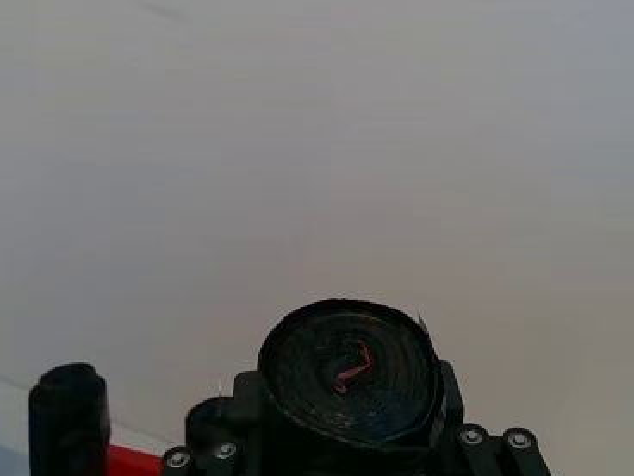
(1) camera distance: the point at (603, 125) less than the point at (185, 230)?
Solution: yes
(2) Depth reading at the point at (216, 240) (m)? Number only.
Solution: 0.499
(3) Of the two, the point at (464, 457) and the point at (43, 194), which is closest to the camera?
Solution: point at (464, 457)
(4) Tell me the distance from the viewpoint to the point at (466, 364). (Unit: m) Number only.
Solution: 0.458
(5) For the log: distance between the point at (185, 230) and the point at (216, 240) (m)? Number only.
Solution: 0.027
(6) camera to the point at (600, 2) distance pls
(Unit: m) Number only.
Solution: 0.345
